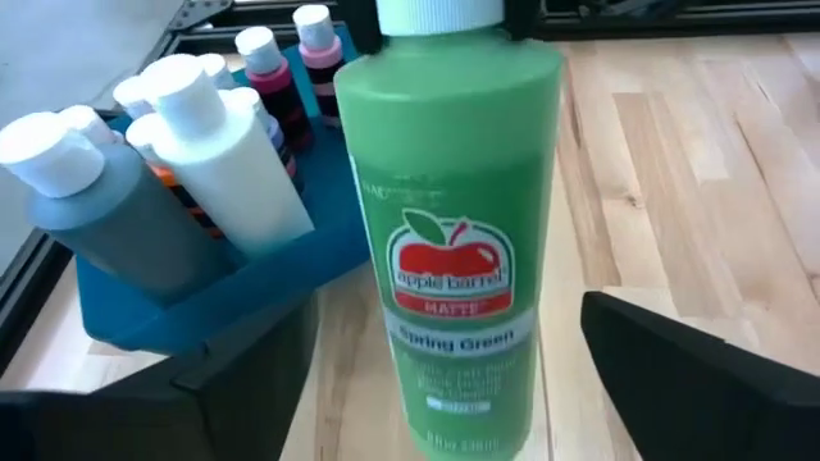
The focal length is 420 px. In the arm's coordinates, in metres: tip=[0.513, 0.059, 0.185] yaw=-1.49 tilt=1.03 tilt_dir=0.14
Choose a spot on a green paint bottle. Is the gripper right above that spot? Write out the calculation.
Green paint bottle: pixel (449, 243)
Spot straight below the gripper: (452, 306)
Gap right in the image ≈ 0.000 m
Gap up in the image ≈ 0.000 m
Image right, in the arm's axes = (cos(yaw), sin(yaw)) = (cos(-1.49), sin(-1.49)) = (0.081, -0.997)
Image up, in the arm's axes = (-sin(yaw), cos(yaw)) = (0.997, 0.081)
Move = gap right × image right + gap up × image up = 0.000 × (0.081, -0.997) + 0.000 × (0.997, 0.081) = (0.000, 0.000) m
Goal = tip + move = (0.513, 0.059) + (0.000, 0.000) = (0.513, 0.059) m
Length of the move = √(0.000² + 0.000²) = 0.000 m
Lined up (within 0.02 m)? 0.000 < 0.02, so yes
